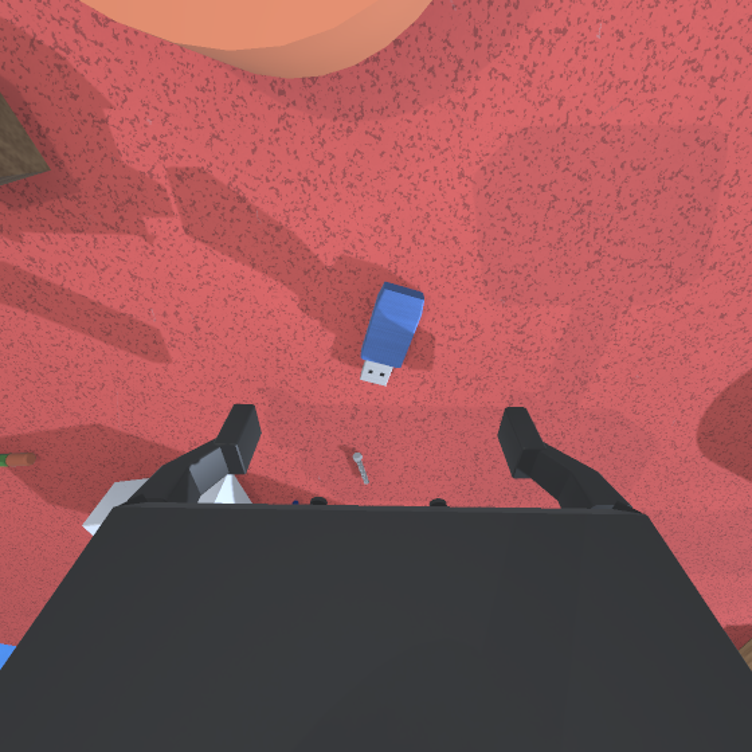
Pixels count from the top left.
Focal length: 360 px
Which is nearer the gripper: the surface at (10,454), or the plug near (390,331)? -> The plug near (390,331)
Are you pointing at the bolt closely enough that the miss is under 2 centimetres? Yes or no? -> No
how far do I still have to push forward to be even with the bolt
I need it in centimetres. -> 1.5 centimetres
